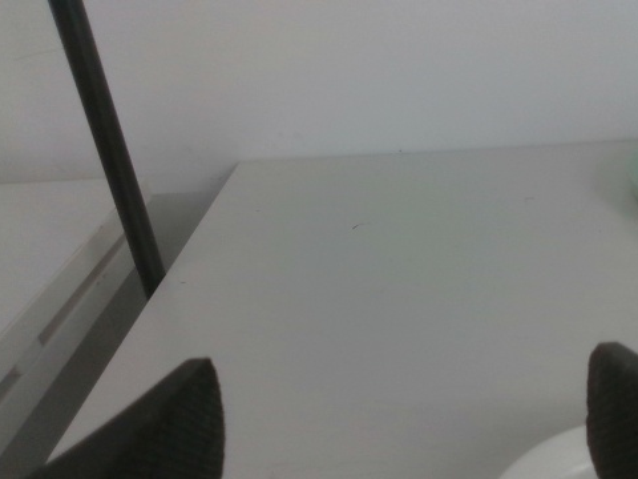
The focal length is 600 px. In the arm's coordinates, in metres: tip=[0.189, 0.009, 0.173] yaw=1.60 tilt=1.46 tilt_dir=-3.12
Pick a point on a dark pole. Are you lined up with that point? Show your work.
Dark pole: pixel (109, 147)
Spot straight below the gripper: below the picture
Gap right in the picture ≈ -0.187 m
Gap up in the picture ≈ 0.290 m
Picture right, in the arm's axes = (cos(yaw), sin(yaw)) = (cos(1.60), sin(1.60)) = (-0.029, 1.000)
Picture up, in the arm's axes = (-sin(yaw), cos(yaw)) = (-1.000, -0.029)
Move = gap right × picture right + gap up × picture up = -0.187 × (-0.029, 1.000) + 0.290 × (-1.000, -0.029) = (-0.285, -0.195) m
Target = tip + move = (0.189, 0.009) + (-0.285, -0.195) = (-0.096, -0.186) m
Length of the move = √((-0.285)² + (-0.195)²) = 0.345 m
Lined up (within 0.02 m)? 0.345 ≥ 0.02, so no
